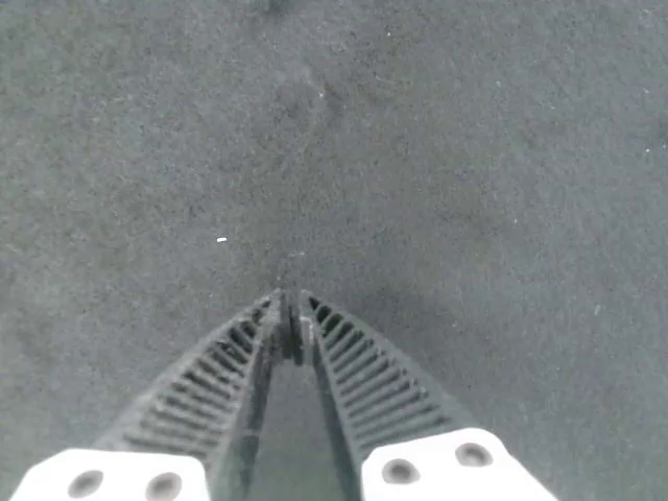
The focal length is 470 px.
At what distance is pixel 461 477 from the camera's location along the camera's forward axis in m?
0.07

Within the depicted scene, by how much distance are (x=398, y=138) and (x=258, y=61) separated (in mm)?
50

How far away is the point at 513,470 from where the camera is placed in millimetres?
75

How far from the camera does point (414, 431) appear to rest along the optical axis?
0.279 feet

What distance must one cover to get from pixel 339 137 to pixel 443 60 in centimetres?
4.4

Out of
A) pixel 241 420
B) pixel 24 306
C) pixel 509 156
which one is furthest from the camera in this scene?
pixel 509 156

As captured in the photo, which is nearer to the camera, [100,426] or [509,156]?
[100,426]

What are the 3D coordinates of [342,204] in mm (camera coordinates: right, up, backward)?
(5, 13, -149)

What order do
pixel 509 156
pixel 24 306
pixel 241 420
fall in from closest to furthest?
pixel 241 420, pixel 24 306, pixel 509 156

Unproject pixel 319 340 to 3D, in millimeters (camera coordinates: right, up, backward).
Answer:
(-2, -22, -111)

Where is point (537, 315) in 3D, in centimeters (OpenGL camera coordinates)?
(6.9, -2.3, -15.7)

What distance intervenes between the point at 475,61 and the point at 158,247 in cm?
11.8

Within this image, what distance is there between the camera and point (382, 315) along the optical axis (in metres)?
0.15

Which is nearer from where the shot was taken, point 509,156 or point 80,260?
point 80,260

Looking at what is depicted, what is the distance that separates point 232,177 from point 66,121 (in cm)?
5.0

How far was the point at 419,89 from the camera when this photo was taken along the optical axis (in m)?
0.15

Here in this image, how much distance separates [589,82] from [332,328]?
0.13m

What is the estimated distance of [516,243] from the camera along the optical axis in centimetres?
15.7

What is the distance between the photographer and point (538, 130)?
0.16 m

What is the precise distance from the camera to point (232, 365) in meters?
0.10

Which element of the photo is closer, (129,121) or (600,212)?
(129,121)

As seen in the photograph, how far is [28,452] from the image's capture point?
0.13 metres

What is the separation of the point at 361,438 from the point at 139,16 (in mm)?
134
